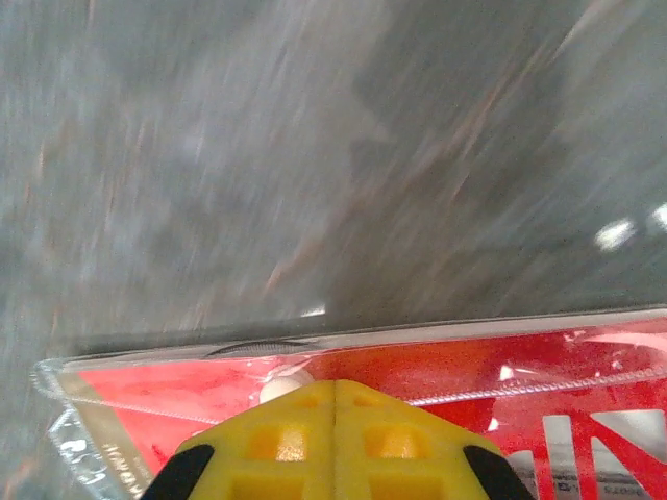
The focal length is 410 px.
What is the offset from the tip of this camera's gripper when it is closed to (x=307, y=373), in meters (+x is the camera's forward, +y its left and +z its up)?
(0.003, 0.007, 0.005)

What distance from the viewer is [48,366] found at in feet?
0.44

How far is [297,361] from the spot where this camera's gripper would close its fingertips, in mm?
13

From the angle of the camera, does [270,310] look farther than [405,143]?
Yes

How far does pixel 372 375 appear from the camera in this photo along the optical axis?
3.63 inches

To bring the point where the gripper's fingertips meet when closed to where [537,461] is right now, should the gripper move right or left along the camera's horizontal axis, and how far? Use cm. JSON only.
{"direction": "right", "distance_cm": 4.3}

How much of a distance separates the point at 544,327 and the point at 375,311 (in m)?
0.03

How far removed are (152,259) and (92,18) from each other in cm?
5.2

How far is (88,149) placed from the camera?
91 mm

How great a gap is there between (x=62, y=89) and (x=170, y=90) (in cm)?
2.7

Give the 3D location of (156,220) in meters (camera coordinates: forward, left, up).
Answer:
(0.095, 0.042, 0.006)

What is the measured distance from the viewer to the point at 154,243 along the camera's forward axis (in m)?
0.10

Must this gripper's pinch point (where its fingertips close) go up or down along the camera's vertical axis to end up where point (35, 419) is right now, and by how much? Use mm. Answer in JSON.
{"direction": "down", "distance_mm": 30}

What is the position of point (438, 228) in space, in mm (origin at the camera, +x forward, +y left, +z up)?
(77, -19, 3)

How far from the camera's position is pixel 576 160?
0.07 metres

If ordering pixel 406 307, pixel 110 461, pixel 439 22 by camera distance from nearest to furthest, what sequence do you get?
1. pixel 439 22
2. pixel 406 307
3. pixel 110 461

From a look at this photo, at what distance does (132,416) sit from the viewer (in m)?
0.12

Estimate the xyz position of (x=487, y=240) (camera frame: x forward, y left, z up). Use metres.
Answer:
(0.075, -0.028, 0.001)

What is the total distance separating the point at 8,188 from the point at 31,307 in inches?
1.57

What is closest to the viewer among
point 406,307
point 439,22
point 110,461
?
point 439,22

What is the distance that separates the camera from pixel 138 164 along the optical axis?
0.293 feet

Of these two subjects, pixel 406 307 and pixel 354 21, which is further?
pixel 406 307

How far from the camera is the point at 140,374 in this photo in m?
0.11

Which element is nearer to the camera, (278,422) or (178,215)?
(278,422)

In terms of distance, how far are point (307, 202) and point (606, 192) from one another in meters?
0.05

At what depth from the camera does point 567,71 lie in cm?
6.1

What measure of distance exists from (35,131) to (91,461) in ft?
0.42
